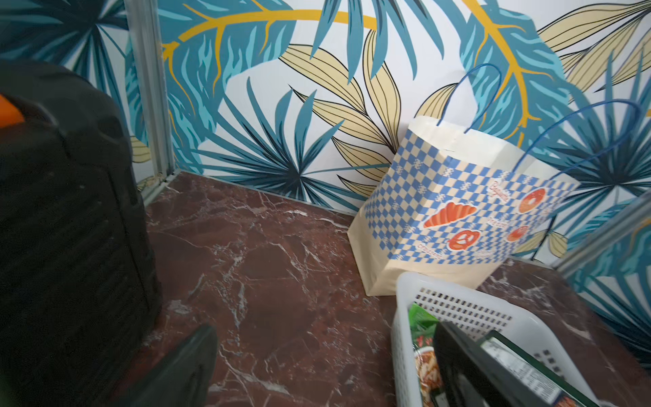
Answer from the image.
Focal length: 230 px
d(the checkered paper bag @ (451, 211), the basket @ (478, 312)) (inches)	7.1
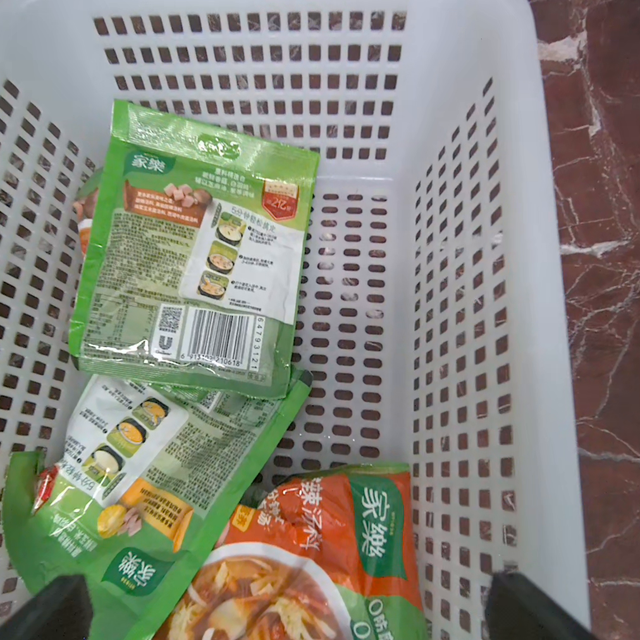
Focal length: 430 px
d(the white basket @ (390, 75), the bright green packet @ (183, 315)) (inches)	6.6
